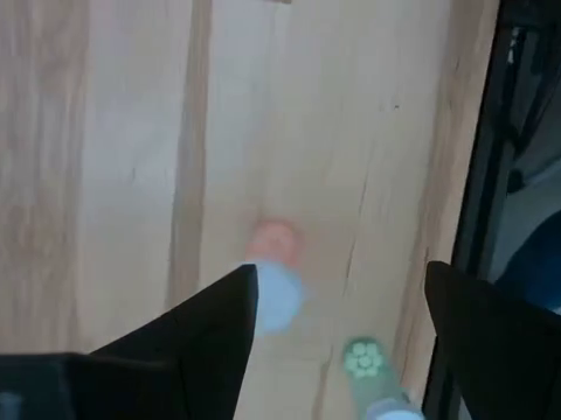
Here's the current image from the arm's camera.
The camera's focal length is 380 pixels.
In camera coordinates, the point at (455, 271) has a depth of 3.6 inches.
In this image, the depth of the point at (351, 275) is roughly 7.7 inches.
Seen from the camera, the point at (375, 64) lies at a depth of 7.1 inches.
